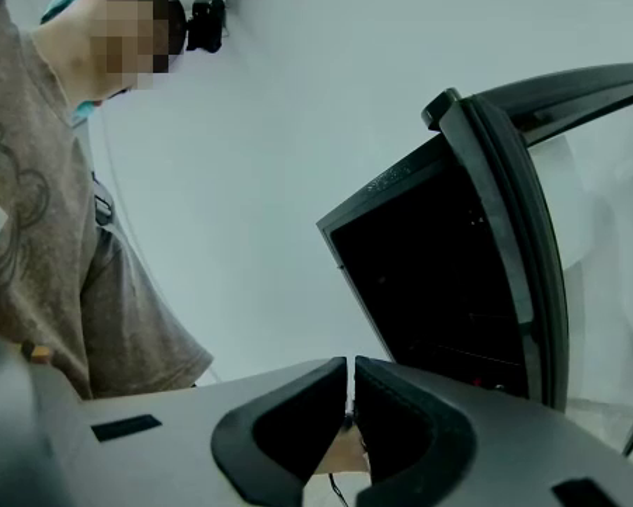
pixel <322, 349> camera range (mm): 1058
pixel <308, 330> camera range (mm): 1044
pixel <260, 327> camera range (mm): 981
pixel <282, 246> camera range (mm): 1044
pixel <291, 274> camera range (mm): 1043
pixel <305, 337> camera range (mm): 1038
